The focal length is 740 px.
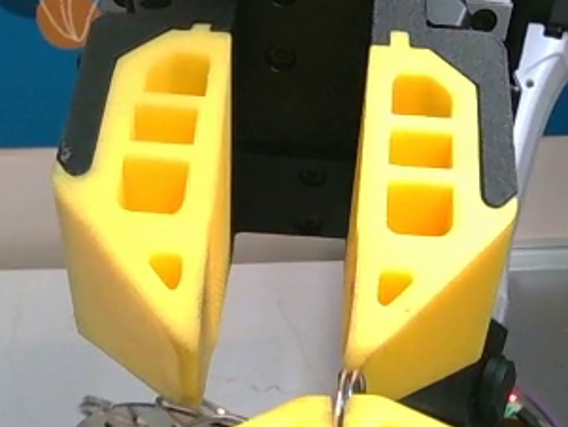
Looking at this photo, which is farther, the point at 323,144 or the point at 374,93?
the point at 323,144

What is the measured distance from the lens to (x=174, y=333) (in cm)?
10.7

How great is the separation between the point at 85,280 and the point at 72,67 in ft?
2.136

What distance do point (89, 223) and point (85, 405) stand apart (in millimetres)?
524

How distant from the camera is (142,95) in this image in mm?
131

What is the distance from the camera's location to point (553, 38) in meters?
0.470

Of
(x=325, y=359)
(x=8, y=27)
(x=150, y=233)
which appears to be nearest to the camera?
(x=150, y=233)

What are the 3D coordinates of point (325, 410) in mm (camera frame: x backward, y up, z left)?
(-87, -22, -5)

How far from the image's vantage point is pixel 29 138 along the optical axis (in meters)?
0.765

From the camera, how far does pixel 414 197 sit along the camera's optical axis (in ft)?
0.399

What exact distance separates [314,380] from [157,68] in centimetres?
52.2

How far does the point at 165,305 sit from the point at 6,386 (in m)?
0.590

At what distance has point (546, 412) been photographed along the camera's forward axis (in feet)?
1.870

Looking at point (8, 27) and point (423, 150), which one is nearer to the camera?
point (423, 150)

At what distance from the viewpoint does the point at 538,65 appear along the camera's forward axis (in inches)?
18.36

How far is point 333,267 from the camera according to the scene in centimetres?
77.9

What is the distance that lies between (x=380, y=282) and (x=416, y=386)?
18mm

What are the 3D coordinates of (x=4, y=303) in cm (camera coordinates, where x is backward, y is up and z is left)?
(-74.8, -8.6, 27.2)

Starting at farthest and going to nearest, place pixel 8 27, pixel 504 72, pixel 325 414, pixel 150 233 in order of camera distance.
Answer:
pixel 8 27, pixel 504 72, pixel 150 233, pixel 325 414

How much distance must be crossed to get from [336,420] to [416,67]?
0.244ft

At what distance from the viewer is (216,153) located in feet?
0.407

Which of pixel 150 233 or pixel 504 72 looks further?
pixel 504 72

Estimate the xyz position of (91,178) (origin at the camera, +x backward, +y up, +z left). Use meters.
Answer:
(-0.120, 0.006, 0.031)
